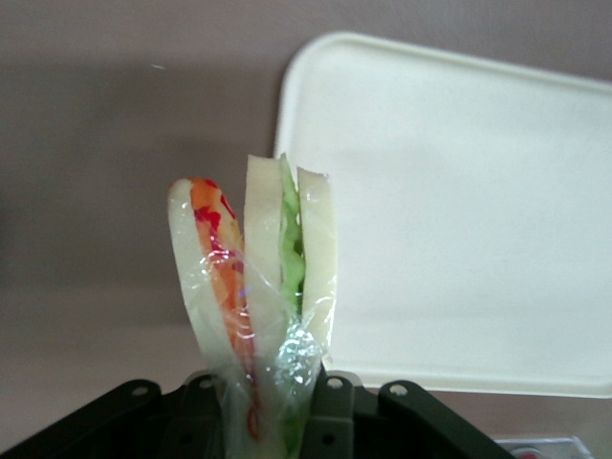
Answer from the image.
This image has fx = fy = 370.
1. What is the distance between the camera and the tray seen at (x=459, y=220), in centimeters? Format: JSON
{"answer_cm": 26.7}
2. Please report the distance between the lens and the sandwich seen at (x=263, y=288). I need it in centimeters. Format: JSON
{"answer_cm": 12.1}
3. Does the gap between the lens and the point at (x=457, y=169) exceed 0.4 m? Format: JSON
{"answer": false}
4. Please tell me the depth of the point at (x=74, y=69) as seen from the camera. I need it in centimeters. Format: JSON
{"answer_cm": 20.5}
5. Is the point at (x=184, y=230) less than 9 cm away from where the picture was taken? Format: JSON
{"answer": false}
